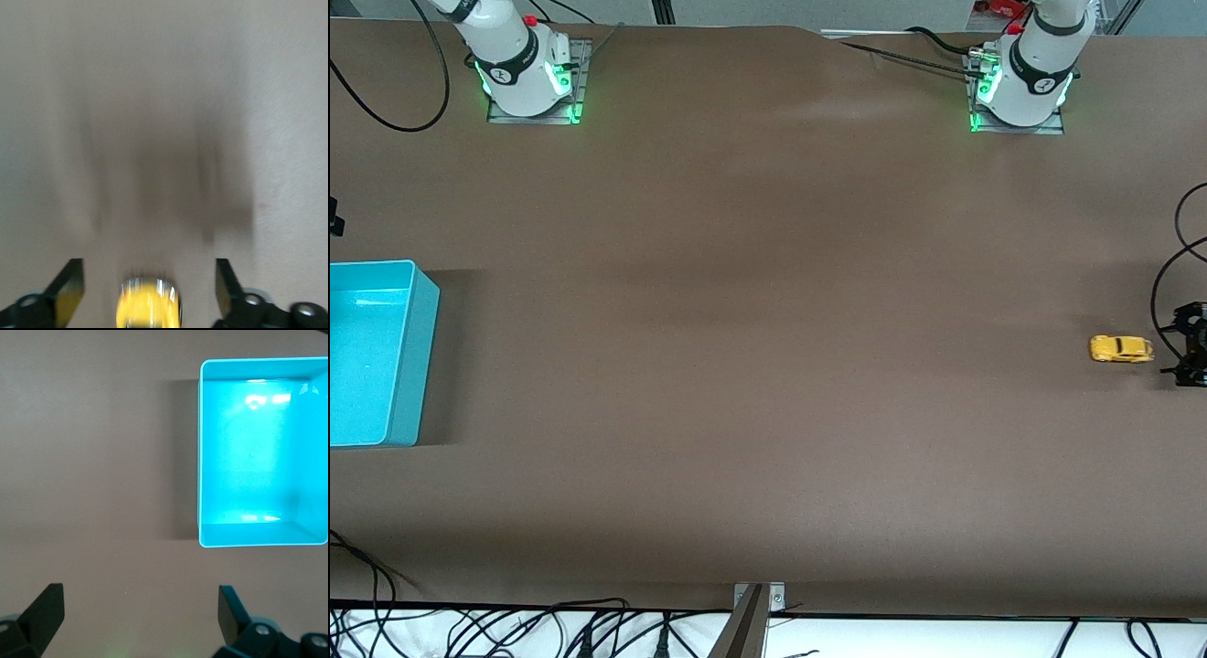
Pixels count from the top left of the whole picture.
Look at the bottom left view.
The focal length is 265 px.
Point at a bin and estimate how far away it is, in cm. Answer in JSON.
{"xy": [321, 453], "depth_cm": 49.4}
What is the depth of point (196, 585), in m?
0.619
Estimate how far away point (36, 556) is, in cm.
60.1
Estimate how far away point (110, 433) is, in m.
0.539
